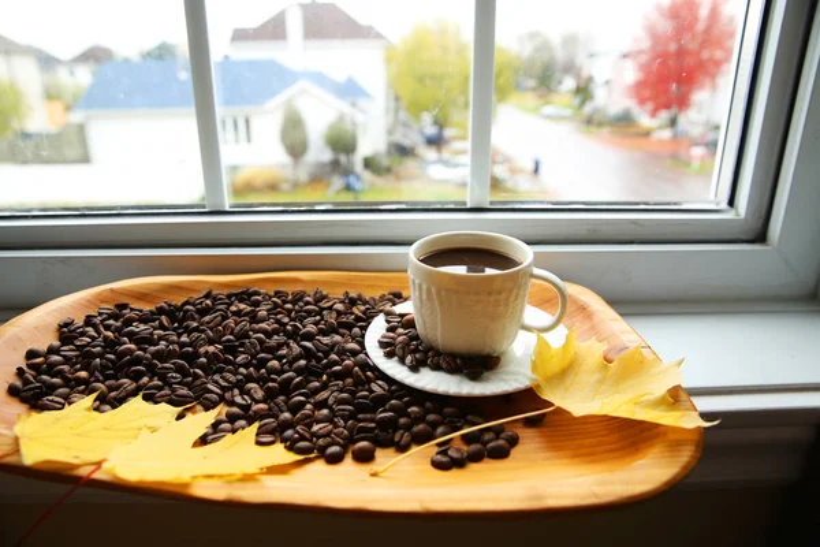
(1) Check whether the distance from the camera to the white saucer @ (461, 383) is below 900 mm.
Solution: Yep.
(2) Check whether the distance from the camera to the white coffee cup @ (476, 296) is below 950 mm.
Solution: Yep.
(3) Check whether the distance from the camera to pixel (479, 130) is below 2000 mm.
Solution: Yep.
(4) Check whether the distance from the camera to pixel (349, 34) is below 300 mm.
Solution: Nope.
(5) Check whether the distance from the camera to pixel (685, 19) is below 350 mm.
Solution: Nope.
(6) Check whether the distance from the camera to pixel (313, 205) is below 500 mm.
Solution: Nope.
